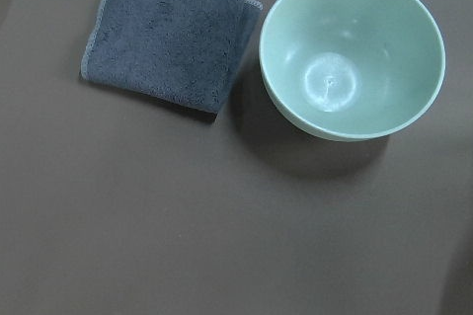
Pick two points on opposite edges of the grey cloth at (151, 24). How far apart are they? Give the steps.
Actual size ~ 13.1 cm
Endpoints: (98, 8), (242, 54)
Size in the image = sqrt((242 - 98)**2 + (54 - 8)**2) = 151 px
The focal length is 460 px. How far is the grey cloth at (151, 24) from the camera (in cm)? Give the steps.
Depth = focal length * actual size / size in the image = 460 * 13.1 / 151 = 39.9 cm
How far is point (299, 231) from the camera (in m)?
0.36
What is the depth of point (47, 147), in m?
0.38
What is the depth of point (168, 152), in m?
0.38
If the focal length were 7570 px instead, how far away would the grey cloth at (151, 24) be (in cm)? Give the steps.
Depth = focal length * actual size / size in the image = 7570 * 13.1 / 151 = 656.7 cm
